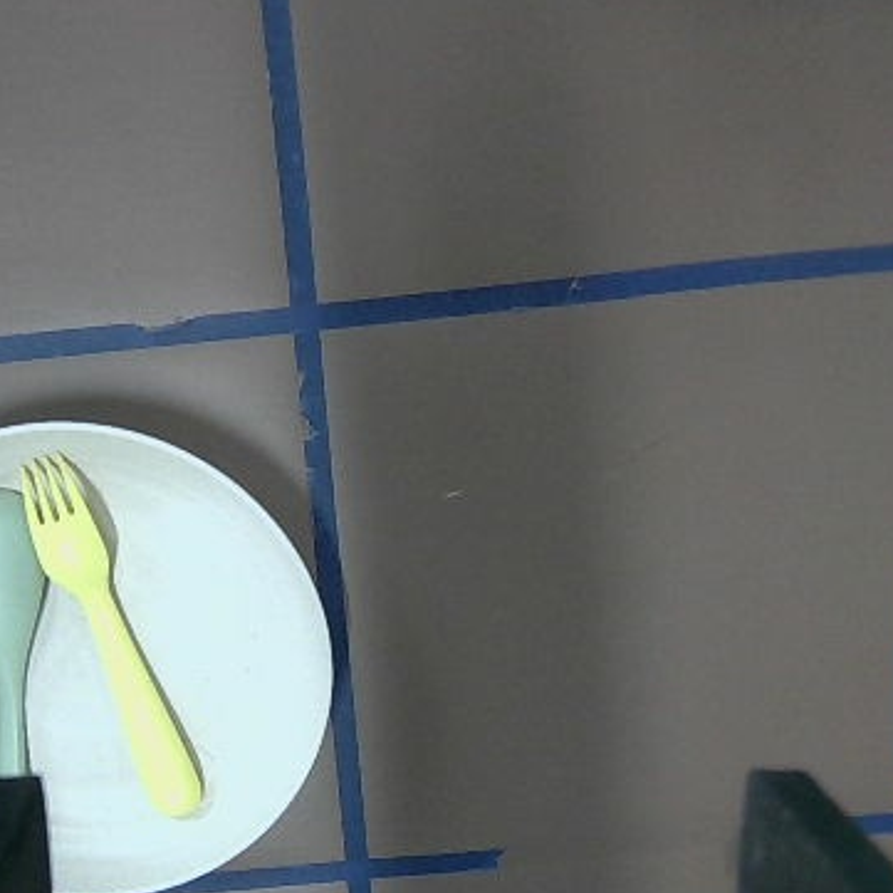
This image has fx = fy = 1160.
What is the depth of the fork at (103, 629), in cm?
47.2
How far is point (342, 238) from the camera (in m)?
0.426
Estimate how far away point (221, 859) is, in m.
0.473
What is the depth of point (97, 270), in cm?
43.0
